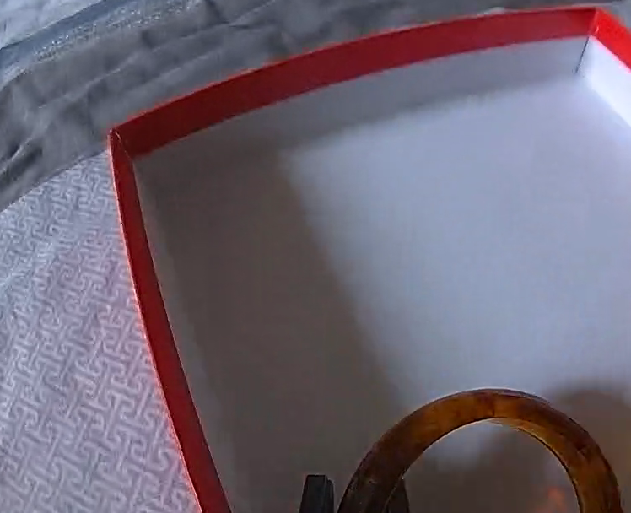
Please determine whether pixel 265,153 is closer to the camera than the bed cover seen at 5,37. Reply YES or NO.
YES
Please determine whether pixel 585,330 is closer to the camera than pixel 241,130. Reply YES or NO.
YES
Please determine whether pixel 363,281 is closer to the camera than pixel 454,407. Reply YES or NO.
NO
